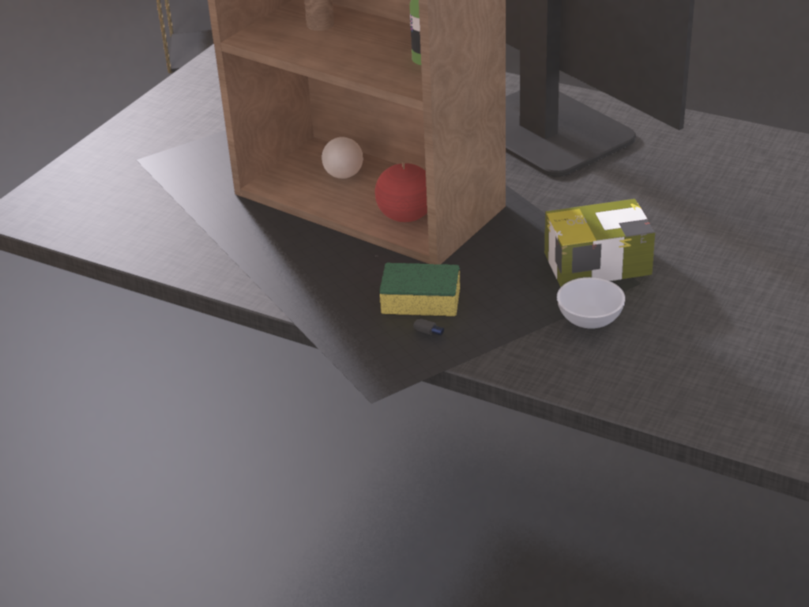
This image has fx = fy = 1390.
From the viewpoint of this photo, the ball at pixel (342, 157) is 6 feet away.
From the lens, the box at pixel (600, 242) is about 6 feet away.
Given the spot at (385, 119) and the sponge at pixel (419, 289), the farther one from the lens is the spot at (385, 119).
When the spot at (96, 552) and the spot at (467, 31) are compared by camera distance, the farther is the spot at (96, 552).
Seen from the camera, the bowl at pixel (590, 302) lies at a depth of 6 feet.
The distance between the lens and the spot at (222, 572) is 7 feet.
From the viewpoint of this photo, the spot at (412, 231) is 6 feet away.
